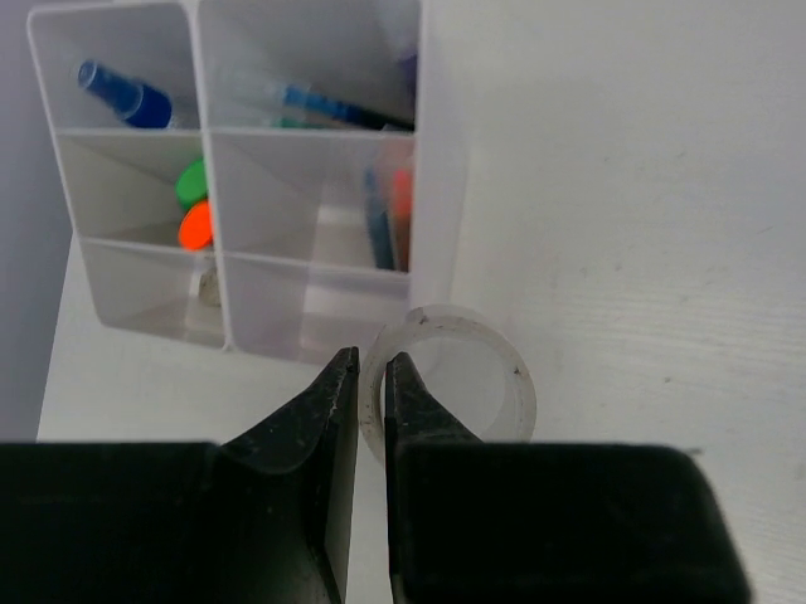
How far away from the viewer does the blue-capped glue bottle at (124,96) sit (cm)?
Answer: 22.5 cm
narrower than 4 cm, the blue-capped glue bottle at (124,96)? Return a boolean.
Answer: True
